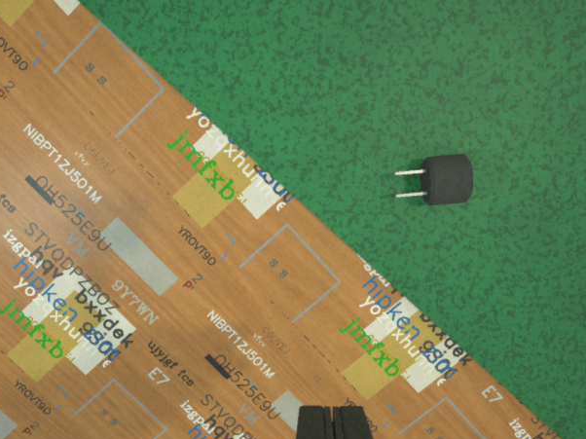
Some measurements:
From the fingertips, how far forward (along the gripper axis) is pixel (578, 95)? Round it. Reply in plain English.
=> Depth-wise, along the approach, pixel (578, 95) lies in front of the fingers by 5 in.
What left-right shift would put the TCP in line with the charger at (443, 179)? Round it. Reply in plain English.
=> Seen from the wrist camera, the charger at (443, 179) is offset from the fingertips by 3 in right.
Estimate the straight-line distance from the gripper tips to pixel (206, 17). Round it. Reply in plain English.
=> From the fingertips, the distance to pixel (206, 17) comes to 9 in.
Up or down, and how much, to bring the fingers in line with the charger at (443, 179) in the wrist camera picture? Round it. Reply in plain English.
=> In the wrist camera image, the vertical offset of the charger at (443, 179) from the gripper's pointing line is 3 in up.
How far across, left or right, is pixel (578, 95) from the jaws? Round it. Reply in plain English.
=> I need to move sideways to line up with pixel (578, 95), and the move is 6 in right.
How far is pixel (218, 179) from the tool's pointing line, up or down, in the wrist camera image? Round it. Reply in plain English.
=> For the arm to point straight at pixel (218, 179), its up/down shift in the gripper's own frame is 3 in up.
